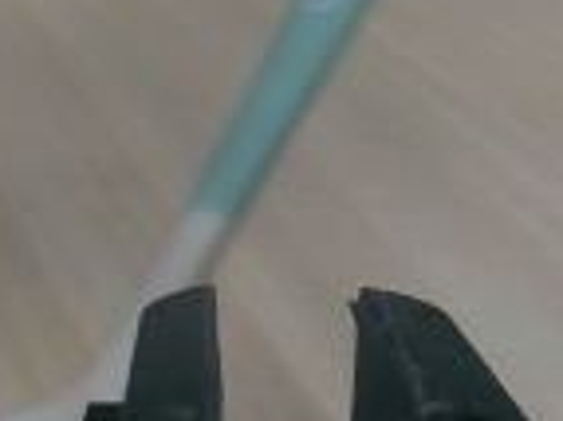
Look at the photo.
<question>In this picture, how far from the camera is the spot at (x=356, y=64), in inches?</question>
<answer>7.8in</answer>
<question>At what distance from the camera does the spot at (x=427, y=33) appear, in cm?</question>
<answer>20.3cm</answer>
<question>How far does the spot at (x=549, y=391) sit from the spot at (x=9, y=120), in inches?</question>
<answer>5.0in</answer>
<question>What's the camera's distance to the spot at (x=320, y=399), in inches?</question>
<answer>5.6in</answer>
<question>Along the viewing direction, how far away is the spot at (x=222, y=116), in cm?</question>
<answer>18.8cm</answer>
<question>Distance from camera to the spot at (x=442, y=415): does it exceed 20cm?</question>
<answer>no</answer>
